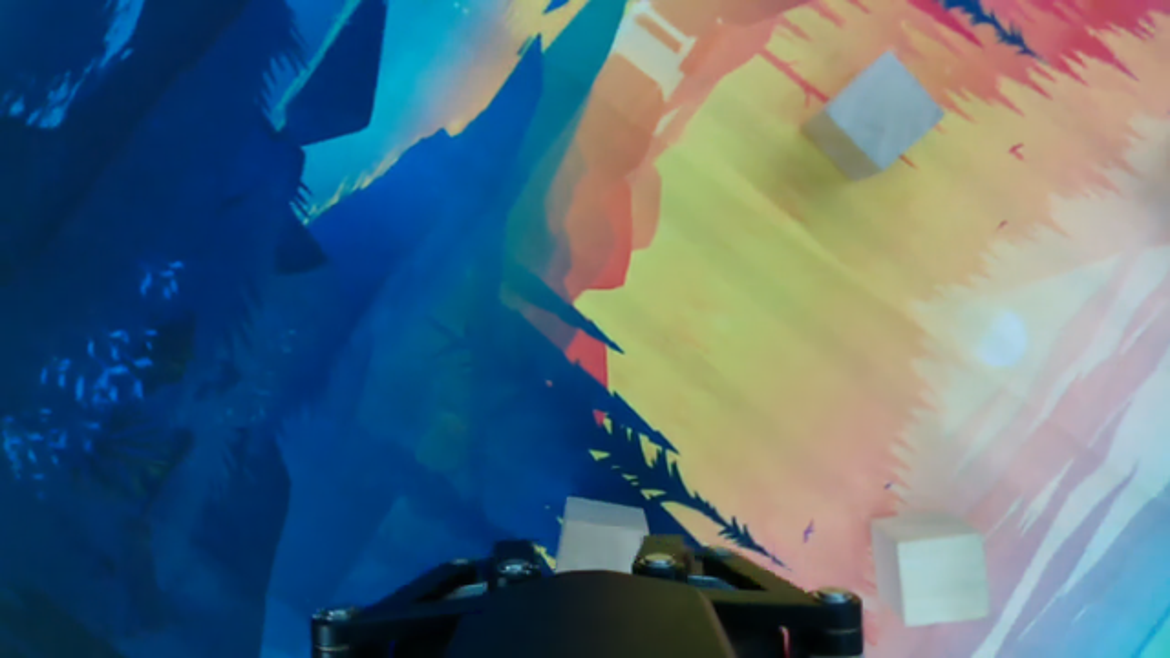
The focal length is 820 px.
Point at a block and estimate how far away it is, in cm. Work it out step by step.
Position in the image: (927, 547)
Opposite edges: (875, 574), (984, 561)
Apparent span = sqrt((984 - 875)^2 + (574 - 561)^2) = 110 px
Real span: about 3.8 cm
Distance from the camera = focal length * real span / apparent span = 820 * 3.8 / 110 = 28.3 cm
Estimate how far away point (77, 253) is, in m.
0.307
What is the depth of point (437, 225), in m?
0.308
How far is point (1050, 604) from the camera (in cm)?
32.1
